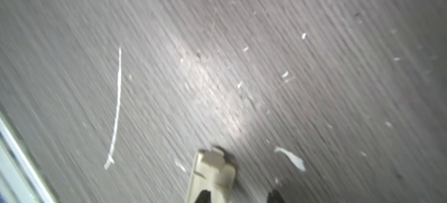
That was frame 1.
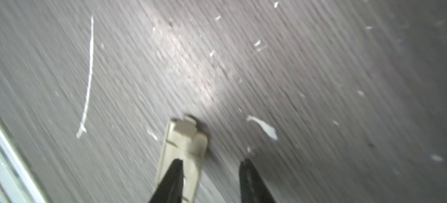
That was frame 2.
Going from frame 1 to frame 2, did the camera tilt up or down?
Down
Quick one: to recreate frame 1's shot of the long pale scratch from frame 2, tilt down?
No
